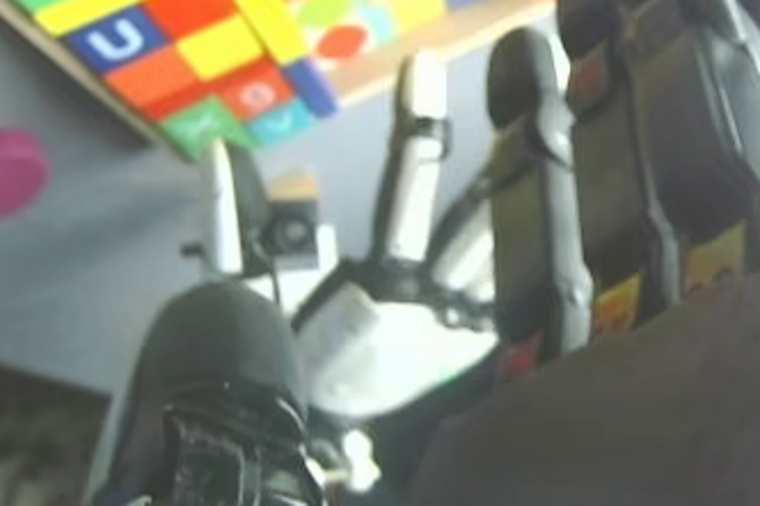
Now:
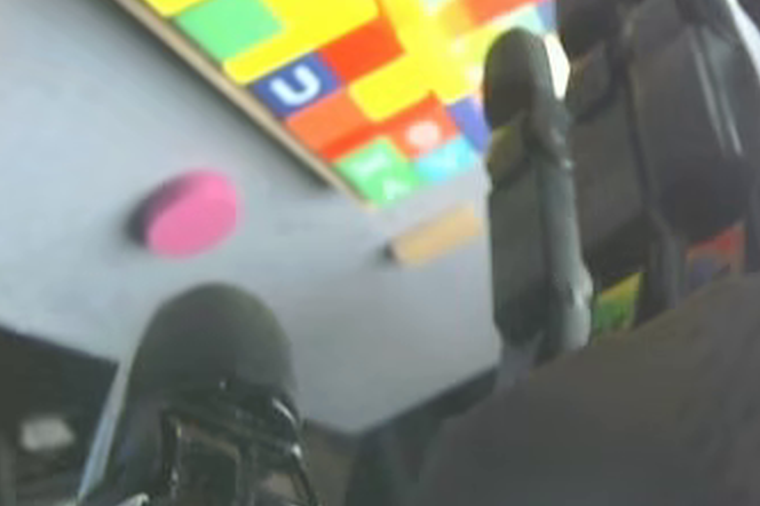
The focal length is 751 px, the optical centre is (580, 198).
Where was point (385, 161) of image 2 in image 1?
[214, 121]
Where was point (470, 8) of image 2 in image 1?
out of view
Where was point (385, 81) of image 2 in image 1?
[216, 39]
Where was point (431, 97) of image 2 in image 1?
[266, 56]
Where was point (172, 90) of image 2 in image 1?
out of view
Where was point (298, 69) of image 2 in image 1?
[119, 23]
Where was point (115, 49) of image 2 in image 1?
out of view
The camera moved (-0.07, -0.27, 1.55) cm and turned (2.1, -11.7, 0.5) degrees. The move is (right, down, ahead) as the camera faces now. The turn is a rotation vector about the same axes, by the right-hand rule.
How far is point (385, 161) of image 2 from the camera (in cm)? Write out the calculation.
Same point in image 1: (214, 121)
Lens distortion: small
Without the rotation = (214, 121) rotated by (-2.1, 11.7, -0.5) degrees = (389, 156)
Disparity in y = 156 - 161 = -5 px, too small to triangulate
Depth ≈ 38.0 cm
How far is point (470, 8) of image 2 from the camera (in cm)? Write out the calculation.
Same point in image 1: out of view, so can't triangulate
Depth ≈ 35.1 cm
